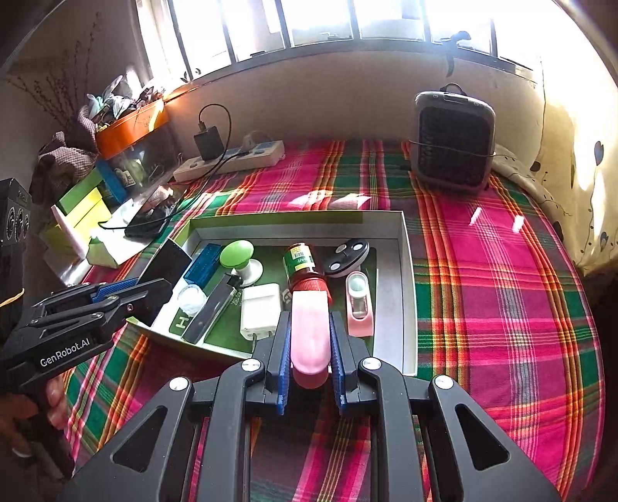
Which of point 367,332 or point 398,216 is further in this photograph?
point 398,216

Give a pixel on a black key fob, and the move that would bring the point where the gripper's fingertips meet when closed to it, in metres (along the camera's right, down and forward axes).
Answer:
[350,251], offset (0.035, -0.043, 0.073)

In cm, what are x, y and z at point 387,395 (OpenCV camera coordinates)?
(2.5, 4.3, 6.3)

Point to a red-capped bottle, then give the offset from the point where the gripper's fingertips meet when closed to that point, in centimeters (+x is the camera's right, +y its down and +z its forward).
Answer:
(301, 267), offset (-0.5, -3.0, 5.6)

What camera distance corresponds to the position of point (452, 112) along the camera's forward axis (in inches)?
8.11

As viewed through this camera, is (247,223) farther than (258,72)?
No

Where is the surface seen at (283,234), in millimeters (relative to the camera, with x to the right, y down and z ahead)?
(-25, -26, 252)

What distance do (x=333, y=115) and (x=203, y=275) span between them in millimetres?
407

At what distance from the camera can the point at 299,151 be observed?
0.438 m

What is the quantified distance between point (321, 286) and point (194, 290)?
0.121 m

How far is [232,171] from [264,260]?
278 millimetres

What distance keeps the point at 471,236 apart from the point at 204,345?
29.1 cm

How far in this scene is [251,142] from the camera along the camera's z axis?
43.4 cm

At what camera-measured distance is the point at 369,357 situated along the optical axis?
82mm

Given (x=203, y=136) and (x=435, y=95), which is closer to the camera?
(x=435, y=95)

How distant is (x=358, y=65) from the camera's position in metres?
0.335

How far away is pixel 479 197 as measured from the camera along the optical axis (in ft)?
0.866

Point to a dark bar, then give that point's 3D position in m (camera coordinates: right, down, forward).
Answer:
(213, 311), at (-0.084, 0.047, 0.197)

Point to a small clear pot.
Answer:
(191,299)

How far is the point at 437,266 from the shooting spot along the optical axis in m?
0.201

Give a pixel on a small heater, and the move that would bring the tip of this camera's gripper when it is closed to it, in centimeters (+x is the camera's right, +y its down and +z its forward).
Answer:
[454,155], offset (18.5, -16.9, 11.0)

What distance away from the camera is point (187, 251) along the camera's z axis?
263 mm

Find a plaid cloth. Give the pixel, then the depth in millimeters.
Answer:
(502, 290), 166 millimeters
